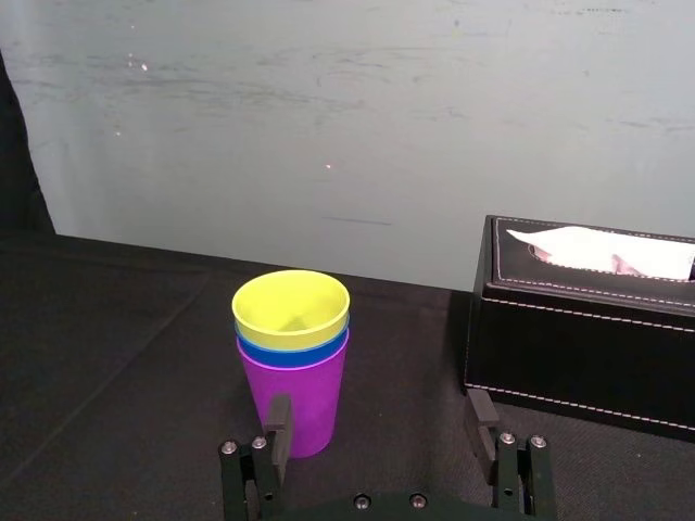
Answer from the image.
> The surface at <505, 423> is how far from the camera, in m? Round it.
0.29 m
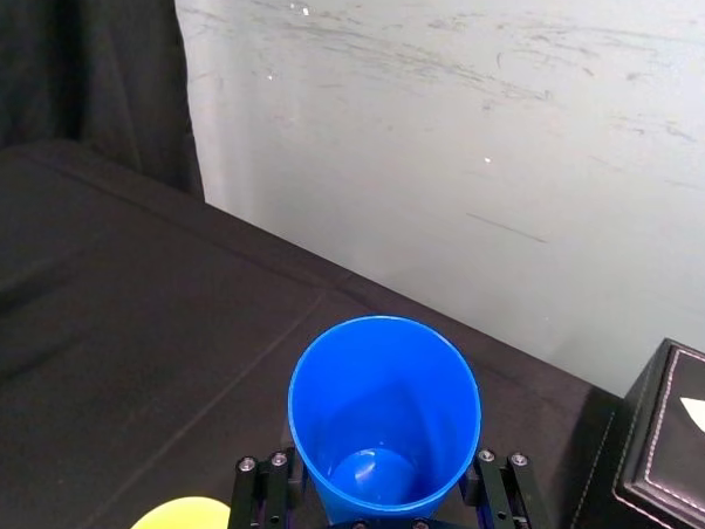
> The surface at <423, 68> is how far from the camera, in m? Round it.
0.62 m
